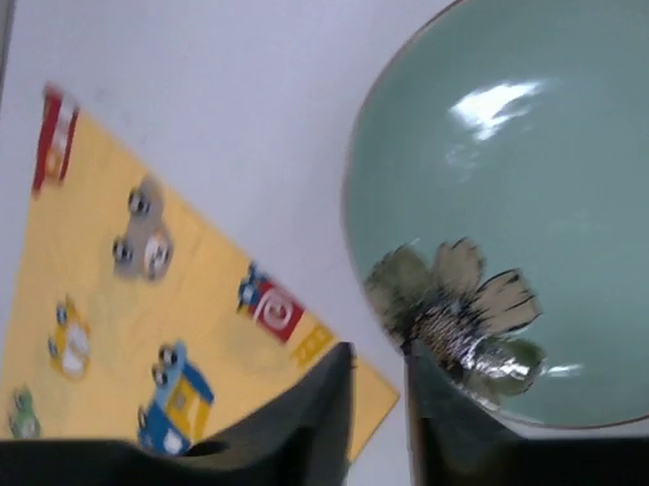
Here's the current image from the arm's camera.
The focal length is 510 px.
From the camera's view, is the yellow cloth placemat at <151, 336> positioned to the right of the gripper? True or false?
False

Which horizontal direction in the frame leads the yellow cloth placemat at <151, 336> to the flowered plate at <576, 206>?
Right

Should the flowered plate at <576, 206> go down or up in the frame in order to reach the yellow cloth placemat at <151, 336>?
Down

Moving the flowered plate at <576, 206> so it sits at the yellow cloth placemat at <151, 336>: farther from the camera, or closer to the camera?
Farther

